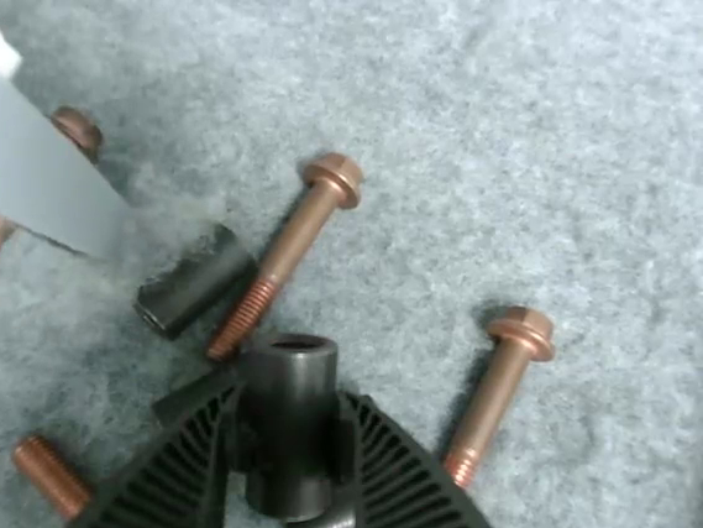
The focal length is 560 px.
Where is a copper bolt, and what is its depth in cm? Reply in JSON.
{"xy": [523, 330], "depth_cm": 15.6}
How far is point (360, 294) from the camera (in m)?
0.17
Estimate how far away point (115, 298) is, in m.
0.16
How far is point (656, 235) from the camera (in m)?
0.19
